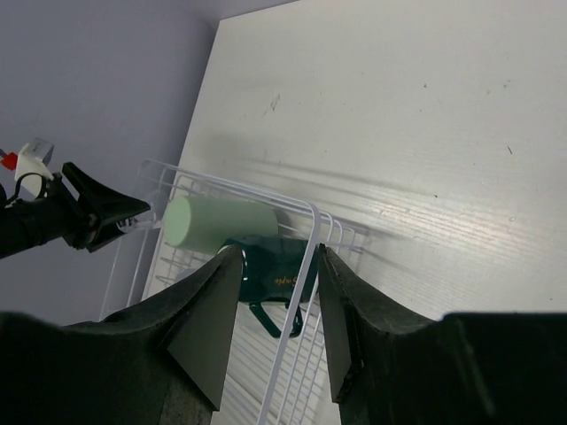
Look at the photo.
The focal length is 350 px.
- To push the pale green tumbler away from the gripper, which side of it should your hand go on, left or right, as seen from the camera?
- right
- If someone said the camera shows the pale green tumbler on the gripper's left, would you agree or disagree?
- agree
